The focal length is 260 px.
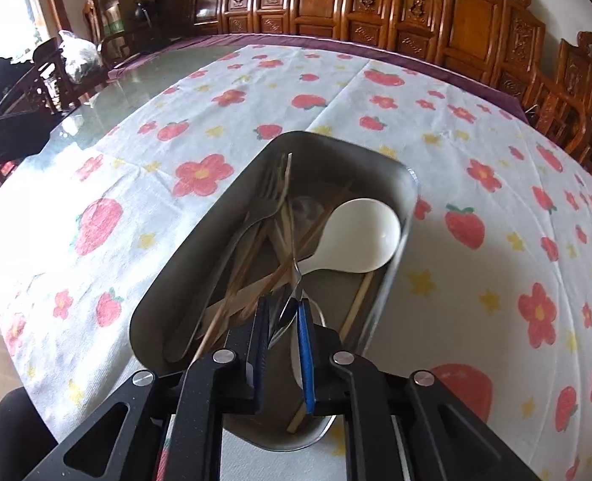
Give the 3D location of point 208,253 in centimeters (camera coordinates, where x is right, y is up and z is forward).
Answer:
(-6.0, -0.9, 17.5)

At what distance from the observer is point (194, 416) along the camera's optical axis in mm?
51

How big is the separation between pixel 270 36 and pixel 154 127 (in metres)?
1.044

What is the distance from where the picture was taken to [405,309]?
7.10 inches

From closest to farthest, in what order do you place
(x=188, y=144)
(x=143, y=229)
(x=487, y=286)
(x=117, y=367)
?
1. (x=117, y=367)
2. (x=487, y=286)
3. (x=143, y=229)
4. (x=188, y=144)

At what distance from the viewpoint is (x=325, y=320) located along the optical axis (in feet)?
0.580

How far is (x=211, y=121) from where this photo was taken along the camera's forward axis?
324 millimetres

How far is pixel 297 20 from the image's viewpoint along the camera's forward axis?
3.098ft

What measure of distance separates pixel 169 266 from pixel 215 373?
0.307 ft

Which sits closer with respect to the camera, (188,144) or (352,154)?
(352,154)

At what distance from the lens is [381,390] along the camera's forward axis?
0.062 meters

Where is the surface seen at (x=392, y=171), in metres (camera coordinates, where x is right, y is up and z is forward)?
(0.076, 0.054, 0.191)

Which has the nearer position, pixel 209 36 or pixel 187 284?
pixel 187 284

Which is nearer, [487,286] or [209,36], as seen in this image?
[487,286]

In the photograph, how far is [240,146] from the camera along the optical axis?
287 millimetres

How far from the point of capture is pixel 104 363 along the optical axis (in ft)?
0.502

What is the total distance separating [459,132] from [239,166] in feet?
1.058

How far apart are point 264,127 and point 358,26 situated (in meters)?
1.044

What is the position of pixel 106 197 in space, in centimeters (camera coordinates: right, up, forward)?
(-22.9, 5.4, 25.3)

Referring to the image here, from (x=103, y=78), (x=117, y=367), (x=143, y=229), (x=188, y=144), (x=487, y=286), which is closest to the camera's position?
(x=117, y=367)

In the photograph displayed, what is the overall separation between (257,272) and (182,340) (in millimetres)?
77

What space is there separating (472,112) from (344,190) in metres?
0.365

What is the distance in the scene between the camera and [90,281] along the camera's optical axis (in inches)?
7.58
